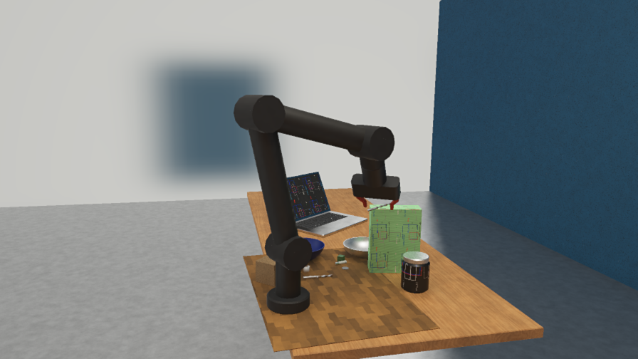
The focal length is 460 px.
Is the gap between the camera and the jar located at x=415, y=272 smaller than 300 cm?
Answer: yes
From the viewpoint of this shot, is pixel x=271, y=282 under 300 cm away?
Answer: yes
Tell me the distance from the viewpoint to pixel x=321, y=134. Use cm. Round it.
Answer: 114 cm
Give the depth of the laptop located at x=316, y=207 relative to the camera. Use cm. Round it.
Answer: 215 cm
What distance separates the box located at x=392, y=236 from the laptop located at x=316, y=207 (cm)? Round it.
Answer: 73 cm
